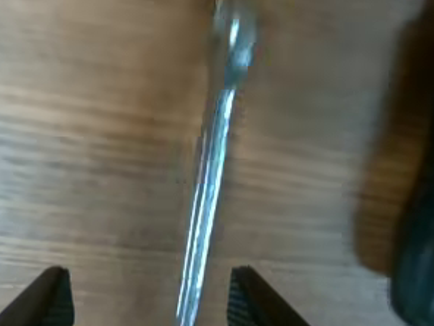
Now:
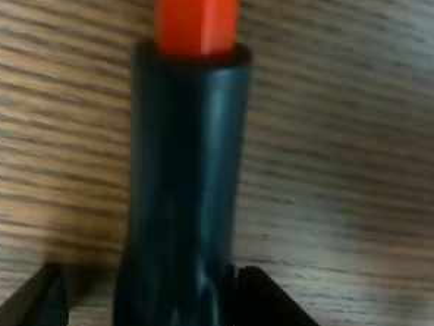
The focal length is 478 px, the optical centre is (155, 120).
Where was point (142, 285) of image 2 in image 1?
out of view
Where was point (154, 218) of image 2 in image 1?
out of view
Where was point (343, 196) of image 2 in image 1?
out of view
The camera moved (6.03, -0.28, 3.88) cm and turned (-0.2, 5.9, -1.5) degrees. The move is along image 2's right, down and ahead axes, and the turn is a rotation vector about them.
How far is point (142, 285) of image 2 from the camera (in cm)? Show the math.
Match in image 1: out of view, so can't triangulate
Depth ≈ 8.0 cm
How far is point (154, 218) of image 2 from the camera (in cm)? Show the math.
Match in image 1: out of view, so can't triangulate
Depth ≈ 7.4 cm
